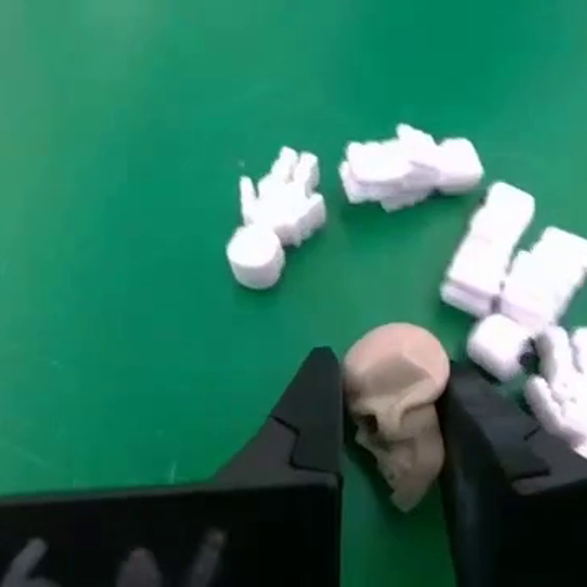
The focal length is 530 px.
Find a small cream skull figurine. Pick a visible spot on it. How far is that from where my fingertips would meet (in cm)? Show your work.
Where the fingertips would meet: at (390, 386), depth ≈ 10.9 cm
Small cream skull figurine: at (395, 361), depth ≈ 8.8 cm
Forward = object depth - fingertip depth = 8.8 - 10.9 = -2.1 cm
Right of the fingertips ≈ -0.1 cm
Down from the fingertips ≈ -0.8 cm
Total distance = √(forward² + right² + down²) = √((-2.1)² + (-0.1)² + (-0.8)²) = 2.2 cm
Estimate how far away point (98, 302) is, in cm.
11.9
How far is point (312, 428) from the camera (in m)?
0.073
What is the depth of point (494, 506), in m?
0.068
